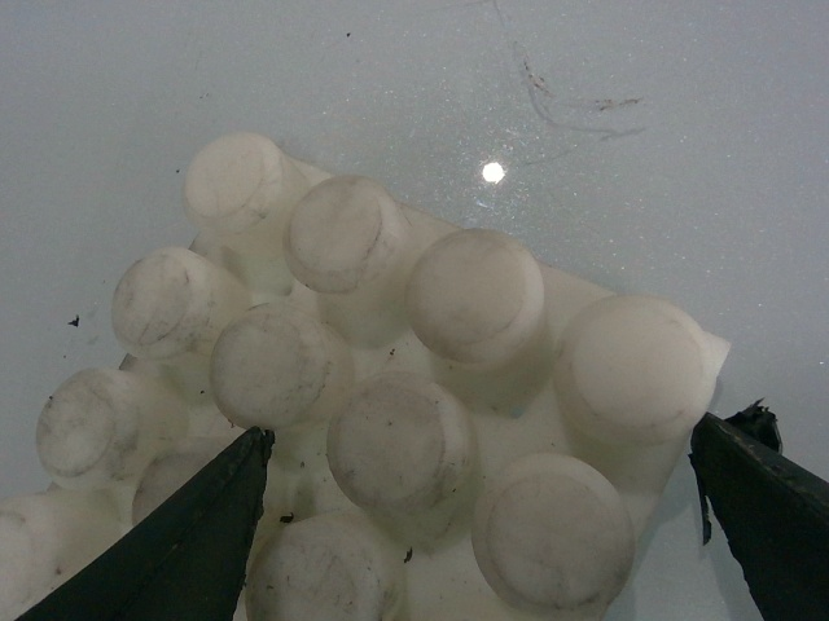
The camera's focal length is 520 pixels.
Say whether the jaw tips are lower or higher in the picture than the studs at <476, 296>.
lower

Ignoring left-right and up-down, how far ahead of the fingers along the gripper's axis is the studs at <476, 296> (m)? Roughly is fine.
0.01

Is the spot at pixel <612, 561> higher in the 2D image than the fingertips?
no

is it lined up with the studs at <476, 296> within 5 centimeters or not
yes

